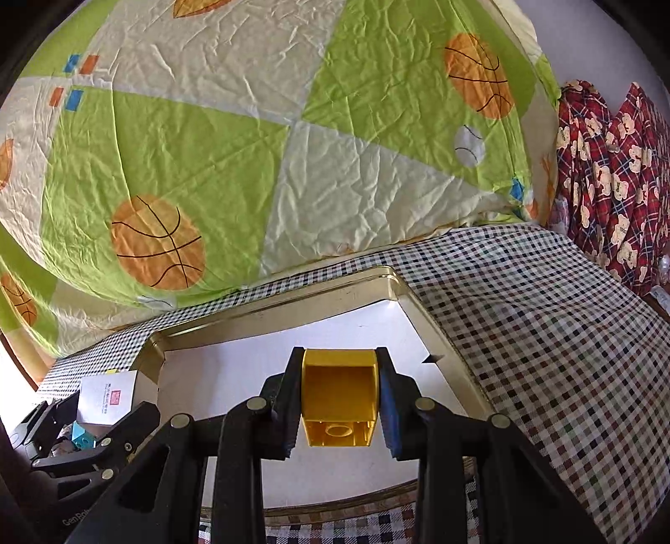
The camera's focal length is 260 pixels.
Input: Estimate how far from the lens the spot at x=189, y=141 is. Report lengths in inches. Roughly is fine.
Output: 10 in
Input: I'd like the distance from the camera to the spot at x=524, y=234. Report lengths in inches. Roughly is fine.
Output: 12 in
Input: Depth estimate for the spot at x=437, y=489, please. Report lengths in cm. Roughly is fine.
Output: 4 cm
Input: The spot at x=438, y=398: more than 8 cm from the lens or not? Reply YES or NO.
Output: YES
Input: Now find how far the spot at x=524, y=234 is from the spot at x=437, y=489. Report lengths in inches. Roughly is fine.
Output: 15 in
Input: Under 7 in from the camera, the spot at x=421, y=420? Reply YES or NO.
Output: YES
